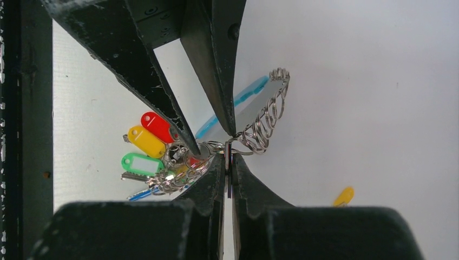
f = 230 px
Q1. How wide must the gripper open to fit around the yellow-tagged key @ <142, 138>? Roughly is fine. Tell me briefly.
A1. The yellow-tagged key @ <142, 138> is approximately 1 inch in width.

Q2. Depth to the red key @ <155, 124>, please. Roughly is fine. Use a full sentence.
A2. The distance from the camera to the red key @ <155, 124> comes out to 11 inches.

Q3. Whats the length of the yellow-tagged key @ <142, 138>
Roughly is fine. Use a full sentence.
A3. Measured end to end, the yellow-tagged key @ <142, 138> is approximately 2 inches.

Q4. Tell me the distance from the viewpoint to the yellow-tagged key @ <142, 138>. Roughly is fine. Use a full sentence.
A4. The estimated depth of the yellow-tagged key @ <142, 138> from the camera is 11 inches.

